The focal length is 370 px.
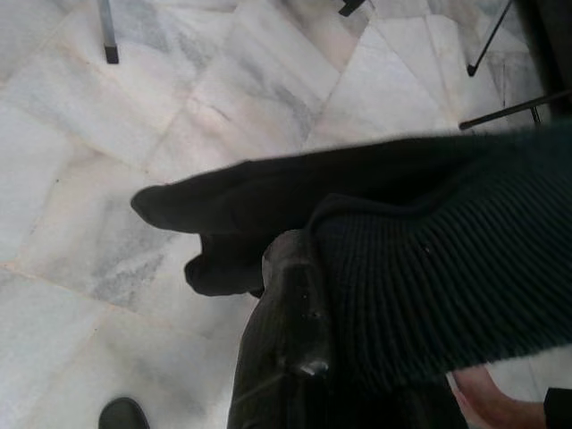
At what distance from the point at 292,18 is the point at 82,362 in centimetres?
91.2

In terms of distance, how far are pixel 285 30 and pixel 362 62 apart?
235 mm

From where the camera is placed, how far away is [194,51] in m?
0.813

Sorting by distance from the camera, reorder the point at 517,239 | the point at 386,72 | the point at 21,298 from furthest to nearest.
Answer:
1. the point at 386,72
2. the point at 21,298
3. the point at 517,239

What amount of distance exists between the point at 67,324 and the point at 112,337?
0.243 ft

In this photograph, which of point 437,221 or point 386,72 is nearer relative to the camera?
point 437,221

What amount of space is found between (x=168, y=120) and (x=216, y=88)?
140 millimetres

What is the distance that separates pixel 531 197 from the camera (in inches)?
2.60

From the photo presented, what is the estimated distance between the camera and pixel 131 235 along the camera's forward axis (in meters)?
0.682

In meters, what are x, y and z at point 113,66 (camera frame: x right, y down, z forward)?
(-0.359, -0.307, 0.731)

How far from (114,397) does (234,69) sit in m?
0.713

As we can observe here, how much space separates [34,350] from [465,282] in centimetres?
71.0

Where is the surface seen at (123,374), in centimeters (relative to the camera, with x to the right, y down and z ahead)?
(-28.3, 27.3, 61.6)

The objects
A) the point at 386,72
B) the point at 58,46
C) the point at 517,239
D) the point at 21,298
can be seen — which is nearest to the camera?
the point at 517,239

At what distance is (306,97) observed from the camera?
35.75 inches

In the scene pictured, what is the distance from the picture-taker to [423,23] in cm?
115.2

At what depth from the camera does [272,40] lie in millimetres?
903

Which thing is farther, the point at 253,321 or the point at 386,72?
the point at 386,72

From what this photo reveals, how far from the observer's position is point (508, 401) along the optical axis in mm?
846

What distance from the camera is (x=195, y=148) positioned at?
765 millimetres

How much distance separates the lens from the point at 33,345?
0.579 meters

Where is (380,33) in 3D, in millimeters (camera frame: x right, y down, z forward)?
(273, -543, 1061)
